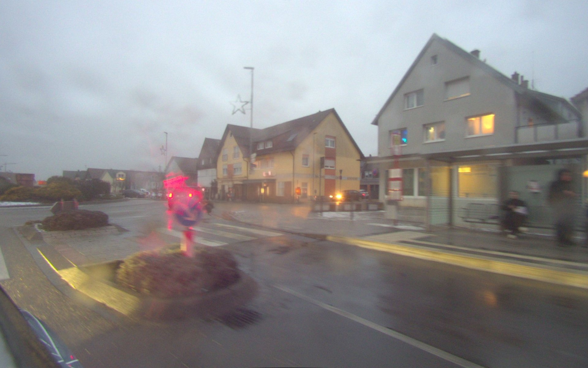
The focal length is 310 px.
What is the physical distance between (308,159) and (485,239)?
32.0 metres

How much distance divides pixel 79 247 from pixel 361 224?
8228 mm

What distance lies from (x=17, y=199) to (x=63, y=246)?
1560 centimetres

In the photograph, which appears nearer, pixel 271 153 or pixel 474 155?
pixel 474 155

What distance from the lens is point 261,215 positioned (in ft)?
45.5

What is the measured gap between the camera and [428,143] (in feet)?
75.1

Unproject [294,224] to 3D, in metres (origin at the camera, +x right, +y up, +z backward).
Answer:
(0.17, -1.44, -10.83)

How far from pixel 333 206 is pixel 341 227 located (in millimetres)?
7371

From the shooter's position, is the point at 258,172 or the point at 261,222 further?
the point at 258,172

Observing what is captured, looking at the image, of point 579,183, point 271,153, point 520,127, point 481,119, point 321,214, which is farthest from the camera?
point 271,153

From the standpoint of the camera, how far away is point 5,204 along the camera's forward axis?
55.3 ft

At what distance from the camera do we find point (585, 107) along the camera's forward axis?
54.4 ft

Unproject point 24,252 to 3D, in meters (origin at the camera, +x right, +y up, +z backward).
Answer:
(-5.62, -1.44, -6.49)

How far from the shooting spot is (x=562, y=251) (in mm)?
6860

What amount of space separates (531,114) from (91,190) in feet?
101

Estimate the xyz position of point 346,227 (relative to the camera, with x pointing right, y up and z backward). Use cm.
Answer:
(182, -137, -973)

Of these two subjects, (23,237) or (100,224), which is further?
(100,224)

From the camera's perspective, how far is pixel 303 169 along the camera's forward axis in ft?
125

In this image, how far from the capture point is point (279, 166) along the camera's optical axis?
131 feet

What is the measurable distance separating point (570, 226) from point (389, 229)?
4.12 meters

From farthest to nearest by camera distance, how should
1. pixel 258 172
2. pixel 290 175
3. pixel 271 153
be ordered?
pixel 258 172, pixel 271 153, pixel 290 175

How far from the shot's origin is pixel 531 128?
18.0m

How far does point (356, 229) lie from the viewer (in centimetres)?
907
